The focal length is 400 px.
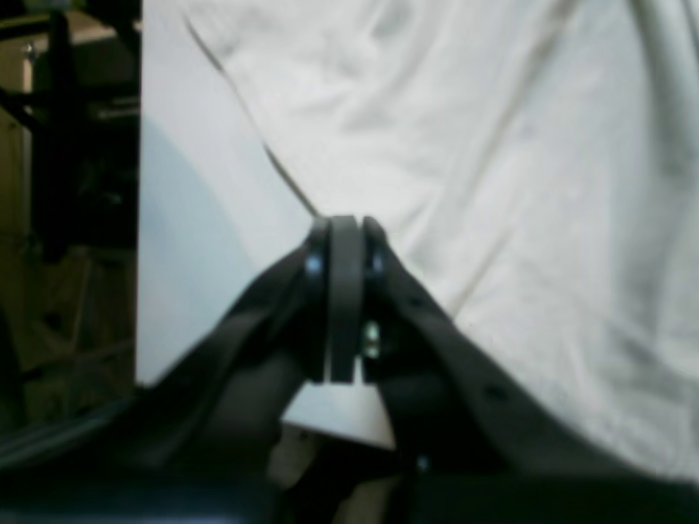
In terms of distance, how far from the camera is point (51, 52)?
882 mm

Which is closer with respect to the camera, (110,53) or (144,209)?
(144,209)

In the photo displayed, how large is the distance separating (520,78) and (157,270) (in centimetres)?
24.6

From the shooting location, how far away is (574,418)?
17.7 centimetres

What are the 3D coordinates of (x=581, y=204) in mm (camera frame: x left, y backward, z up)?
(-99, -173, 25)

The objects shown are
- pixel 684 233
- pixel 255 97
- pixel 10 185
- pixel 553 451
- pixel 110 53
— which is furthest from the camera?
pixel 10 185

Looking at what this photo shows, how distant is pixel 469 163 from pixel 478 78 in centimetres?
3.9

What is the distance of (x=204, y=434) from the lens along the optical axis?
2.20 inches

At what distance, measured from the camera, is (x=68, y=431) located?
45.6 cm

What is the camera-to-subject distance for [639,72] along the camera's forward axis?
16.4 cm

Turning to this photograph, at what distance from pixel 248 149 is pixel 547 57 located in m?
0.162

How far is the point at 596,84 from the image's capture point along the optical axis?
16.9 centimetres

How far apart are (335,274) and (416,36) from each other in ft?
0.515

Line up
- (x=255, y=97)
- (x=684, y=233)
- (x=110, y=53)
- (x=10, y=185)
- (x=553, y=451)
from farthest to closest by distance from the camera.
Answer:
(x=10, y=185) → (x=110, y=53) → (x=255, y=97) → (x=684, y=233) → (x=553, y=451)

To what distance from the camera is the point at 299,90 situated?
0.733 feet

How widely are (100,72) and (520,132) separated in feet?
3.215

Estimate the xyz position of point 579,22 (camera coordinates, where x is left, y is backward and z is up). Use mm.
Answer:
(-97, -170, 102)

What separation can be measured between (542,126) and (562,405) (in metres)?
0.124

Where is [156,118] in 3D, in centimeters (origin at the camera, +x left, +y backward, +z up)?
(13.2, -26.8, 9.8)

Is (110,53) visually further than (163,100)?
Yes

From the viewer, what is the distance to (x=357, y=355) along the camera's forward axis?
0.332 ft

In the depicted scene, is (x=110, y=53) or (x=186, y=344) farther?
(x=110, y=53)

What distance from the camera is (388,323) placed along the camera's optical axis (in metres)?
0.091
